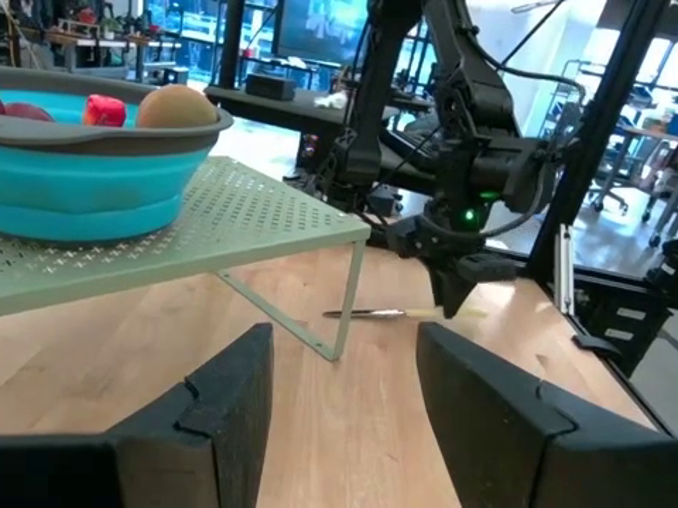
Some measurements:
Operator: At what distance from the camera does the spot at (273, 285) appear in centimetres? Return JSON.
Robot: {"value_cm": 59.0}
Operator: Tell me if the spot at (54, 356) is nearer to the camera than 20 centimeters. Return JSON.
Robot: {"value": false}
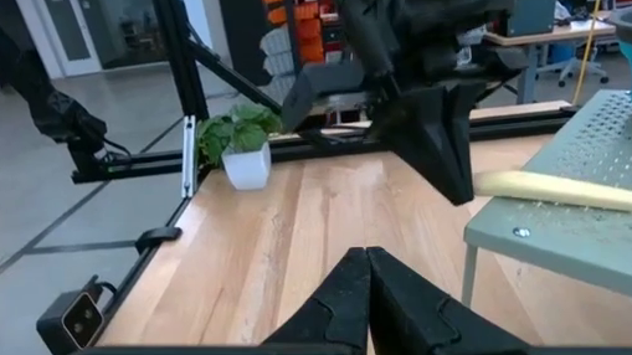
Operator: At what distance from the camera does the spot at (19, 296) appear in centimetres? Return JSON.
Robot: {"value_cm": 193.9}
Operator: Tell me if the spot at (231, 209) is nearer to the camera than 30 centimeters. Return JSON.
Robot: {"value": false}
